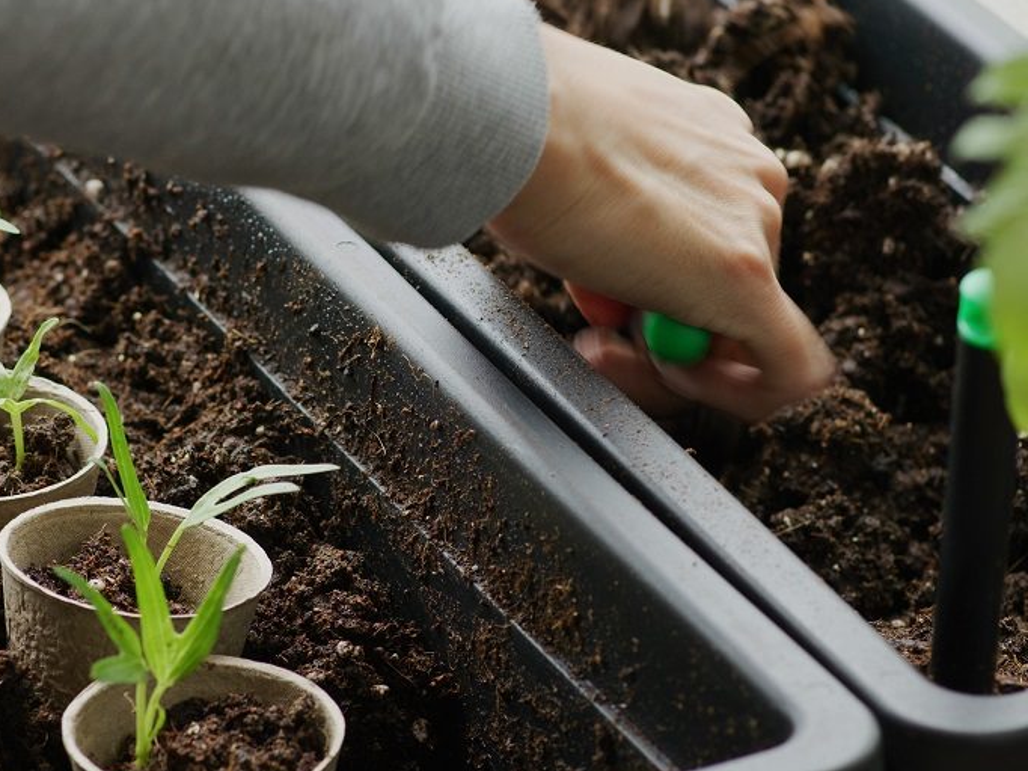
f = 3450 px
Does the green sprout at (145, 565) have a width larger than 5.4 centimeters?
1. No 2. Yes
1. No
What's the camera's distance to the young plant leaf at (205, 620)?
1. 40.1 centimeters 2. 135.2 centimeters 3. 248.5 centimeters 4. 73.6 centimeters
4. 73.6 centimeters
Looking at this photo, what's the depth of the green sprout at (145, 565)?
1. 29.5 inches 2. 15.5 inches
1. 29.5 inches
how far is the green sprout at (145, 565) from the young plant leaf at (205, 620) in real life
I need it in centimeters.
2.1 centimeters
